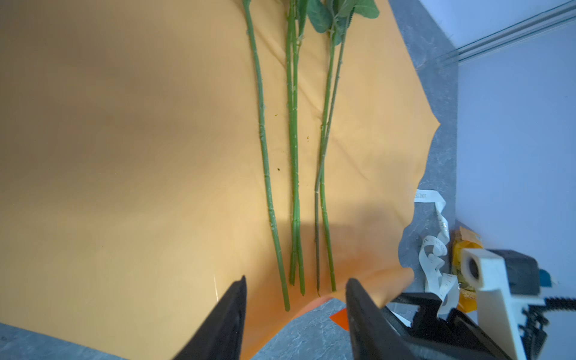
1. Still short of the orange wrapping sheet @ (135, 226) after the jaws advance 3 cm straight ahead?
Yes.
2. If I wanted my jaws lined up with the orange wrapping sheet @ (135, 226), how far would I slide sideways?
My estimate is 0.118 m to the left.
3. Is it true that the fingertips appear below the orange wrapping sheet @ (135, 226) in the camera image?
Yes.
